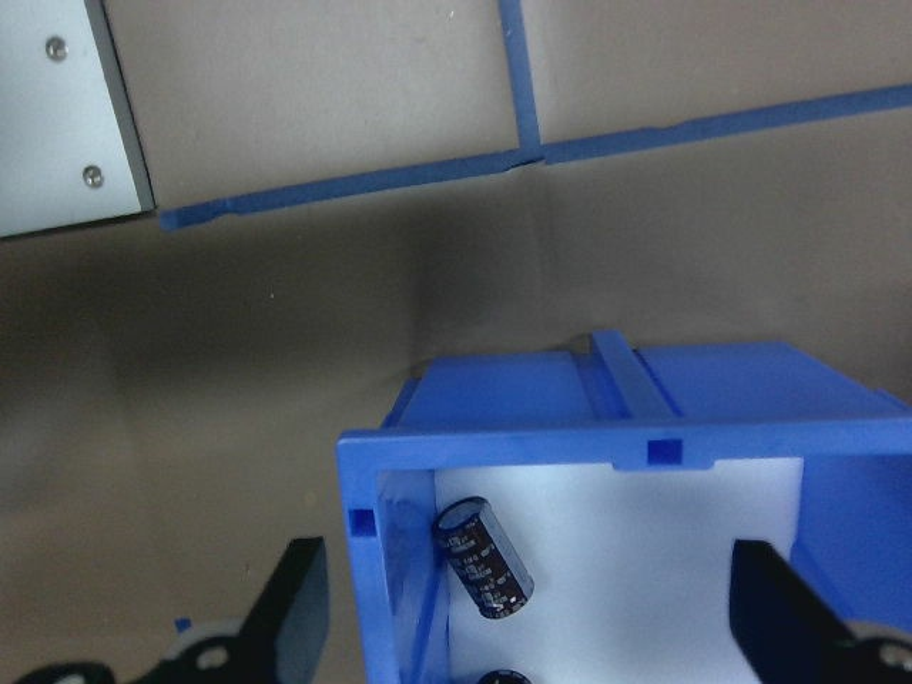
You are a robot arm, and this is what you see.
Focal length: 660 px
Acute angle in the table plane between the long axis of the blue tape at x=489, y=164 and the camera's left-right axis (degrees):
10
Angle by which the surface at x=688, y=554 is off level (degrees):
1
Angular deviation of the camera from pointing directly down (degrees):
14
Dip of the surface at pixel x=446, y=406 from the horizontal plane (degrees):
88
